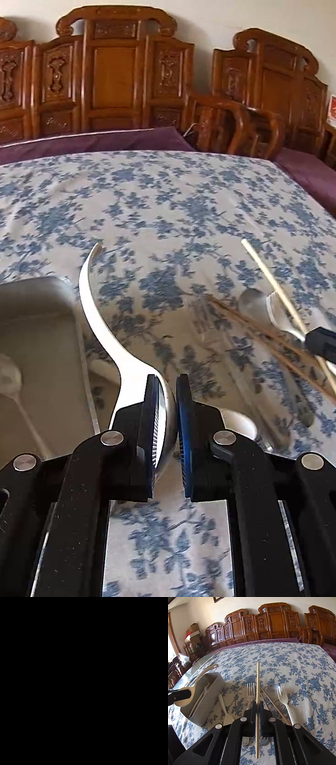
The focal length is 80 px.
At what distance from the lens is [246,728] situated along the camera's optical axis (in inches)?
2.68

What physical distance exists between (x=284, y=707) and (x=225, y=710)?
0.545 feet

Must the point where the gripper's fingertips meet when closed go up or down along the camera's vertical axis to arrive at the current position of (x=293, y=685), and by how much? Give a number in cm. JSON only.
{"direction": "up", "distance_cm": 2.8}

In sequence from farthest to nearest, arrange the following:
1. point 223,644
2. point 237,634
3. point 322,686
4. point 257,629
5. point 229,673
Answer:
point 223,644
point 237,634
point 257,629
point 229,673
point 322,686

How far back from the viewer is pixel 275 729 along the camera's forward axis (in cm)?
6.3

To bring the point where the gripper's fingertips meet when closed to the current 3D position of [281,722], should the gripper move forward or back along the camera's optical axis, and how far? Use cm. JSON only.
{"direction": "back", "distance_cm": 5.7}

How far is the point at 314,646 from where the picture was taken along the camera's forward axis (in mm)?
414

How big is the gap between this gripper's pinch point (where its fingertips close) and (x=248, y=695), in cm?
11.5

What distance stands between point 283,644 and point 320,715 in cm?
51.0

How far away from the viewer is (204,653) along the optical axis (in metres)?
1.652

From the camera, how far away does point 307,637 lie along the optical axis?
1.761ft

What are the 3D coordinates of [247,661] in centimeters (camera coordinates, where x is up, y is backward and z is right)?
(10.6, -41.7, -2.5)

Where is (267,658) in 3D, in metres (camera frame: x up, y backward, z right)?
(0.116, -0.389, 0.076)

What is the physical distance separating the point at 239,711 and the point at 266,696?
0.280ft

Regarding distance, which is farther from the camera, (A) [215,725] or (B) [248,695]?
(B) [248,695]

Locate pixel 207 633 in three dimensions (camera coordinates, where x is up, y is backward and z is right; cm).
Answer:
(119.0, -148.9, -113.0)

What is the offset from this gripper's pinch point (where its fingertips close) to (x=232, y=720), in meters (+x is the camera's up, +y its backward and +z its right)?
(-0.062, -0.059, -0.062)

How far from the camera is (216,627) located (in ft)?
4.380

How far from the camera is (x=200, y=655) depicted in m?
1.590

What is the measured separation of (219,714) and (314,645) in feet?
2.354

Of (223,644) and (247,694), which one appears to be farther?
(223,644)

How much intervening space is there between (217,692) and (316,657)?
1.622ft

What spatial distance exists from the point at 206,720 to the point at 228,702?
99mm

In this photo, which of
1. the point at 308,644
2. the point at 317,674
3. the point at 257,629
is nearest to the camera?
the point at 317,674

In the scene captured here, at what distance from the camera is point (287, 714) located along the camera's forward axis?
16.4 centimetres

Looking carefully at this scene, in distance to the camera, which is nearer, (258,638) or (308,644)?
(308,644)

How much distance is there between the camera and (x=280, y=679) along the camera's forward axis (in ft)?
0.846
